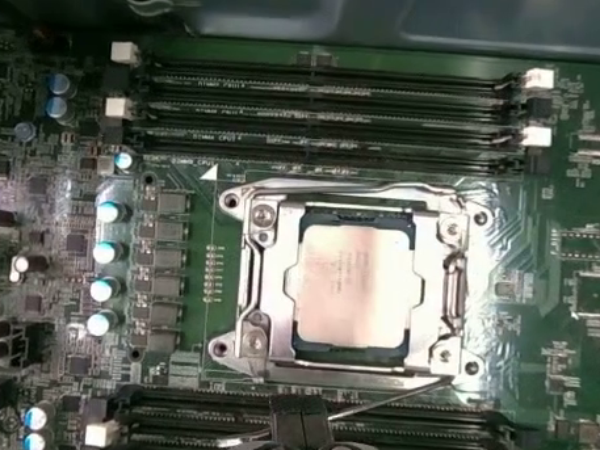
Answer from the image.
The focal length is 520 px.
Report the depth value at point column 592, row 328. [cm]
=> approximately 20.3 centimetres
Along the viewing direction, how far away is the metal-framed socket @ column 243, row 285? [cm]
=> approximately 19.2 centimetres
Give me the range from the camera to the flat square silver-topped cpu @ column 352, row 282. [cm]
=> approximately 19.0 centimetres
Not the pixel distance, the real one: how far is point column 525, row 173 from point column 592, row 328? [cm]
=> approximately 6.3 centimetres
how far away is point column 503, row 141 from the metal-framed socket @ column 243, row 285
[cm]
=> approximately 10.9 centimetres
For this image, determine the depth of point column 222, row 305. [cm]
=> approximately 19.5 centimetres
